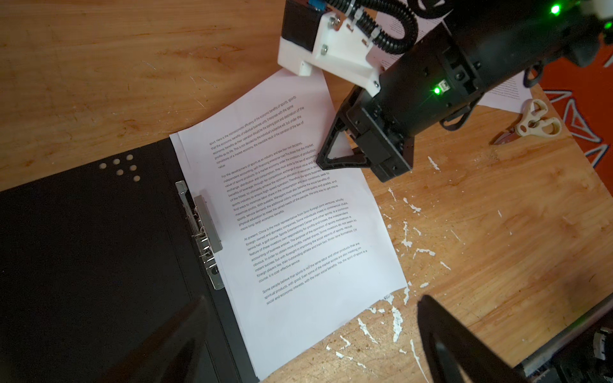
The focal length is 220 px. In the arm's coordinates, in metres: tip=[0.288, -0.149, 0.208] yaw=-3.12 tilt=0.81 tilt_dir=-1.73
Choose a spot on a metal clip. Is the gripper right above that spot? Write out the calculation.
Metal clip: pixel (205, 232)
Going straight down, the gripper lands at: (280, 280)
Error right in the image ≈ -0.095 m
Error up in the image ≈ 0.054 m
Image right, in the arm's axes = (cos(yaw), sin(yaw)) = (cos(-3.12), sin(-3.12)) = (-1.000, -0.022)
Image up, in the arm's axes = (-sin(yaw), cos(yaw)) = (0.022, -1.000)
Move = error right × image right + error up × image up = -0.095 × (-1.000, -0.022) + 0.054 × (0.022, -1.000) = (0.096, -0.052) m
Goal = tip + move = (0.288, -0.149) + (0.096, -0.052) = (0.384, -0.201) m
Distance to move = √(0.096² + (-0.052)²) = 0.109 m
Lined up (within 0.02 m)? 0.109 ≥ 0.02, so no
